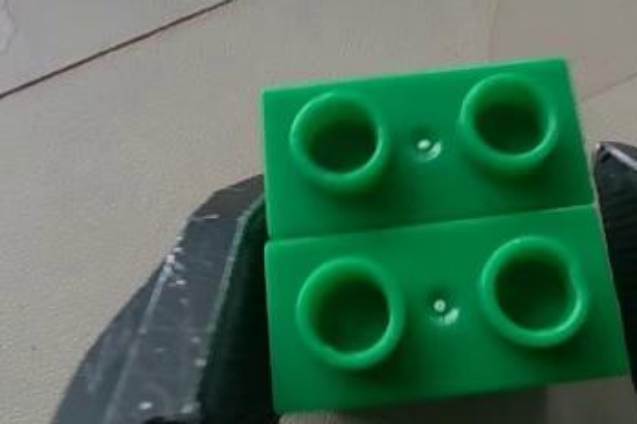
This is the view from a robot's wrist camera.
How wide is the studded green cube at 437,265, for grasping purposes?
Answer: 3.6 cm
Say the depth of the studded green cube at 437,265.
Answer: 7.8 cm
